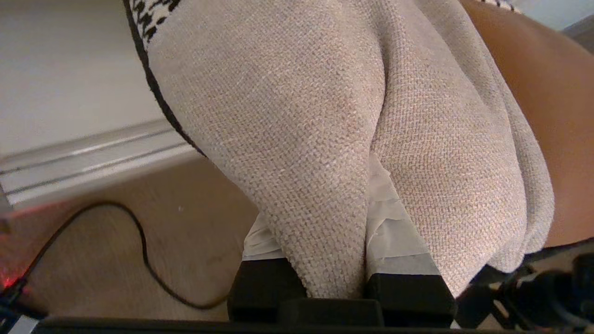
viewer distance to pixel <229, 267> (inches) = 30.5
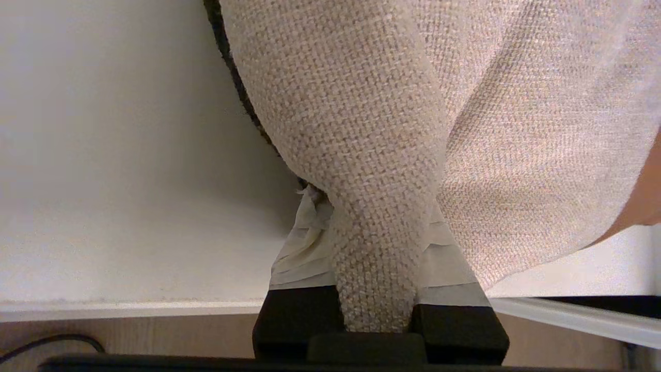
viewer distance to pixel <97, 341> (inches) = 20.3
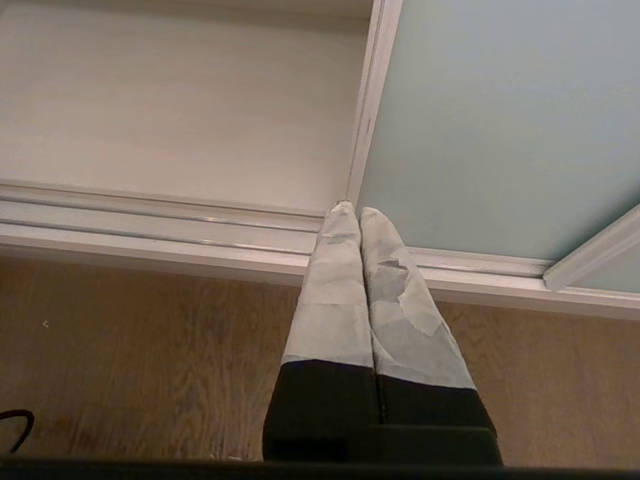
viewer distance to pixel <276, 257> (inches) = 27.1
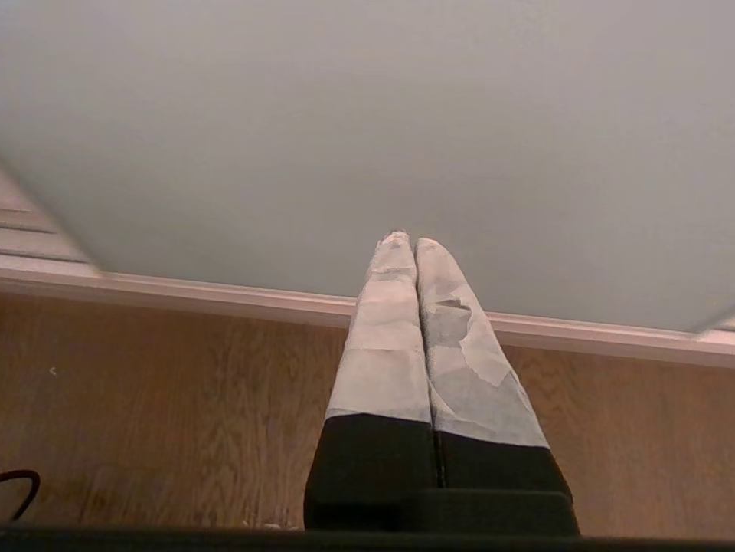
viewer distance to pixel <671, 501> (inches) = 26.9
